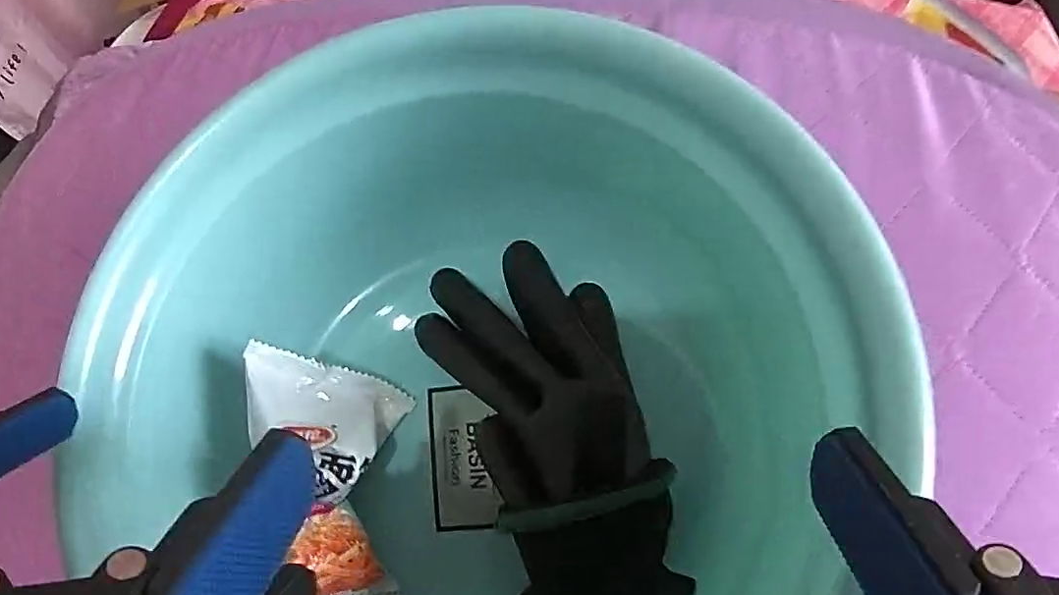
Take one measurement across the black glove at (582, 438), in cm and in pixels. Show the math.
Physical size ≈ 5.5 cm
Endpoints: (486, 470), (643, 418)
Size in pixels = sqrt((643 - 486)^2 + (470 - 418)^2) = 165 px
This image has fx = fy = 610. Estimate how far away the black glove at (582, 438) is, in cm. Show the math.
Distance = focal length * physical size / size in pixels = 610 * 5.5 / 165 = 20.3 cm
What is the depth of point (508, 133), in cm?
21.7
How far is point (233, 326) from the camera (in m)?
0.218
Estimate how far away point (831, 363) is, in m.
0.147
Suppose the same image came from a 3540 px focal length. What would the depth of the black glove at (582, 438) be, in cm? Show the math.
Distance = focal length * physical size / size in pixels = 3540 * 5.5 / 165 = 118.0 cm
